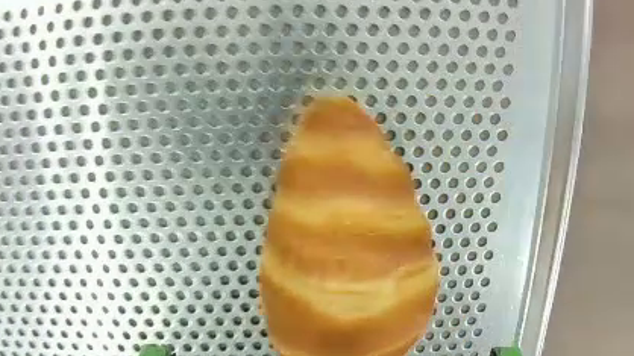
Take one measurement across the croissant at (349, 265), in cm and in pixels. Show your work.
Physical span ≈ 6.7 cm
Endpoints: (262, 248), (438, 284)
Span in the image = √((438 − 262)² + (284 − 248)²) = 180 px
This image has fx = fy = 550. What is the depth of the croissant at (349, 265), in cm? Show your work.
Depth = focal length × physical span / span in the image = 550 × 6.7 / 180 = 20.5 cm
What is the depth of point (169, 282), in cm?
23.5
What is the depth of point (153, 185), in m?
0.217
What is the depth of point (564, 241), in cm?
24.3
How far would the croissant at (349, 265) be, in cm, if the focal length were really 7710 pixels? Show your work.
Depth = focal length × physical span / span in the image = 7710 × 6.7 / 180 = 287.0 cm
